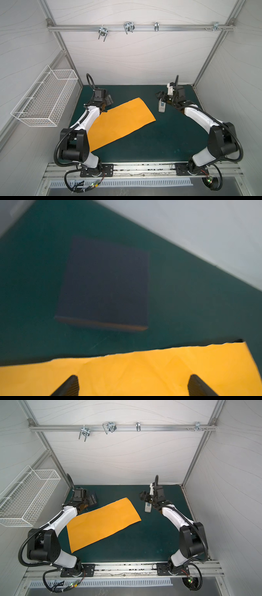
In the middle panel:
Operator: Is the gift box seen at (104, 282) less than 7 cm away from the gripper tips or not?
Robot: No.
